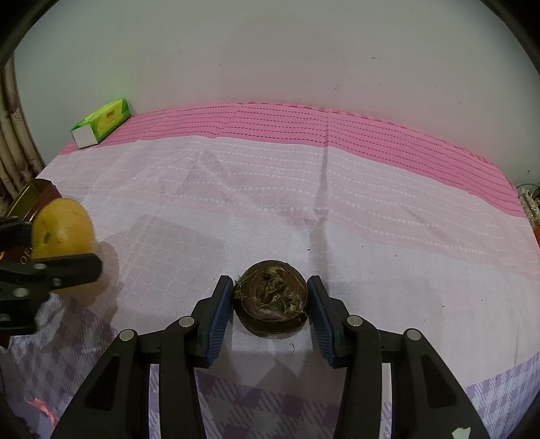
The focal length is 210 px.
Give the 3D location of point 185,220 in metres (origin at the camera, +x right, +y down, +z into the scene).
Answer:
(-0.068, -0.008, 0.161)

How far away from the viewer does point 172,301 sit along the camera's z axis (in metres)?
0.12

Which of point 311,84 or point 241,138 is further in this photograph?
point 311,84

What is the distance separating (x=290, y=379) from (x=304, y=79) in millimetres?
395

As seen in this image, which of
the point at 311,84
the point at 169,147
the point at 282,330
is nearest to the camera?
the point at 282,330

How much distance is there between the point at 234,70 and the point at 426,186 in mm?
361

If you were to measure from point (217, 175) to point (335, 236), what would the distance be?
126mm

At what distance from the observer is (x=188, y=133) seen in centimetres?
26.7

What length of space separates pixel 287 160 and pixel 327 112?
0.18 m

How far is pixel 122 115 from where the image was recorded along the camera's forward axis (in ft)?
1.16

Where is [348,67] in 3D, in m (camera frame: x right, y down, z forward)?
(0.133, -0.272, 0.250)

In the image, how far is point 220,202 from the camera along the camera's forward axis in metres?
0.17

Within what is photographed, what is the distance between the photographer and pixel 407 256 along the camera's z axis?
0.14 meters

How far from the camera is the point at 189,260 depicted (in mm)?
138

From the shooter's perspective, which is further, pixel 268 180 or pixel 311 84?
pixel 311 84

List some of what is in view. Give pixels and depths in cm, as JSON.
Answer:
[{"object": "small dark brown fruit", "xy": [271, 303], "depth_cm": 9.7}]

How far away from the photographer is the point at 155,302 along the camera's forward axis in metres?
0.12

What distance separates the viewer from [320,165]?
205mm
